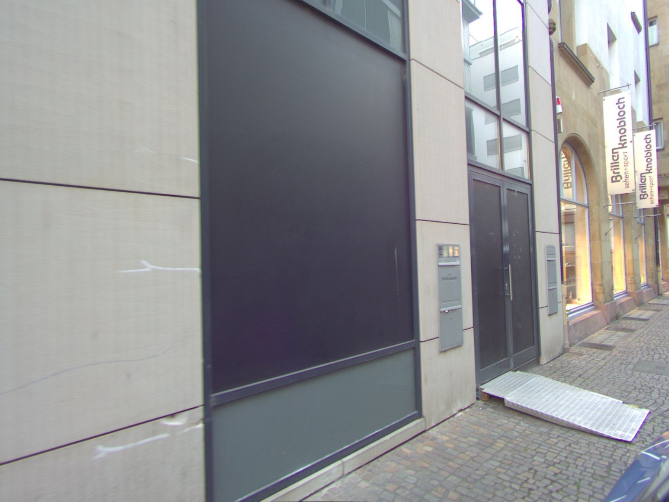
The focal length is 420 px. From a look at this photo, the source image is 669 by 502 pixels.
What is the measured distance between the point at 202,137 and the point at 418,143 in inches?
83.0

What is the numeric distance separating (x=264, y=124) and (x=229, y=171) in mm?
361

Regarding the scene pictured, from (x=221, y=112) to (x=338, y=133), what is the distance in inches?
37.4

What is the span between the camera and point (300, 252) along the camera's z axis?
2.64m

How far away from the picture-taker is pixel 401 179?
3.50 m

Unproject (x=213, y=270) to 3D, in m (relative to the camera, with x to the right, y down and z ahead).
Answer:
(-0.63, 0.10, 2.14)

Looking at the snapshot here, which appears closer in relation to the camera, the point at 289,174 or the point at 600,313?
the point at 289,174

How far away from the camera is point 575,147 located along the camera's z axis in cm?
859

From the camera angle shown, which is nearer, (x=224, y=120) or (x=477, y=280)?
(x=224, y=120)

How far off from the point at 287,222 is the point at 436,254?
170 cm

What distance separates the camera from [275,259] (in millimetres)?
2481

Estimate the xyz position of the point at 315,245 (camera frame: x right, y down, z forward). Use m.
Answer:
(-0.13, -0.04, 2.74)

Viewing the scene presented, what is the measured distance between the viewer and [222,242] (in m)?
2.22

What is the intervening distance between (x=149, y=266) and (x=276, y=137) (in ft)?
3.48

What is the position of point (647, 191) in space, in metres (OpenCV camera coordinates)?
(9.00, -1.65, 12.24)

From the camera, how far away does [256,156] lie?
93.3 inches

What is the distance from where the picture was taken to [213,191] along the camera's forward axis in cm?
218

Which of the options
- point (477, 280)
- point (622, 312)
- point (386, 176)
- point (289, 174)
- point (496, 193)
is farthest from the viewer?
point (622, 312)

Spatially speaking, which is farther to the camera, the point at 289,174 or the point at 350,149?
the point at 350,149

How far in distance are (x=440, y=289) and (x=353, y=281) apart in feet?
3.73

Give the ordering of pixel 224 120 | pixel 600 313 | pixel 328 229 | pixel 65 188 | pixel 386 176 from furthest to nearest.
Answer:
pixel 600 313, pixel 386 176, pixel 328 229, pixel 224 120, pixel 65 188

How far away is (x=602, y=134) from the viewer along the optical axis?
30.9 ft

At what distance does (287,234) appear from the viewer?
8.30ft
